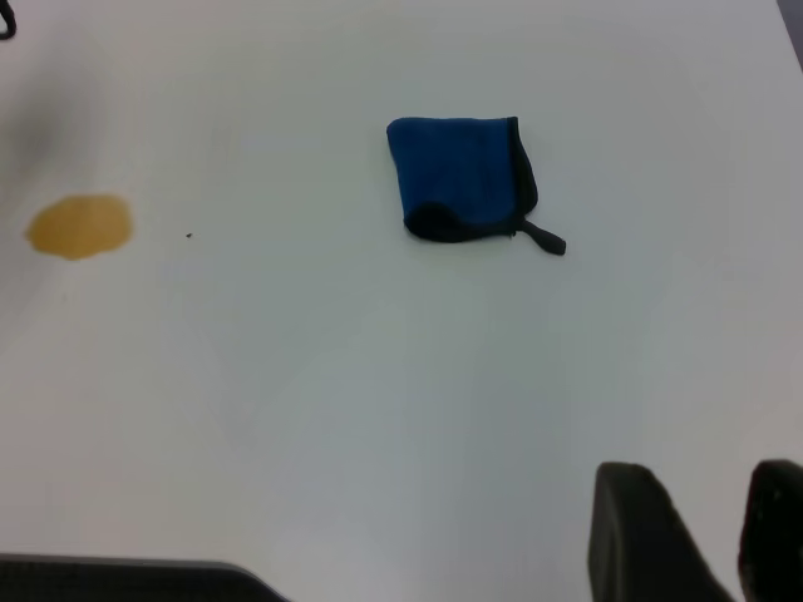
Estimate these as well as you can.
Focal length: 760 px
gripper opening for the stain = 8.0 cm
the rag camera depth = 60.9 cm
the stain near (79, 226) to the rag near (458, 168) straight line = 29.9 cm
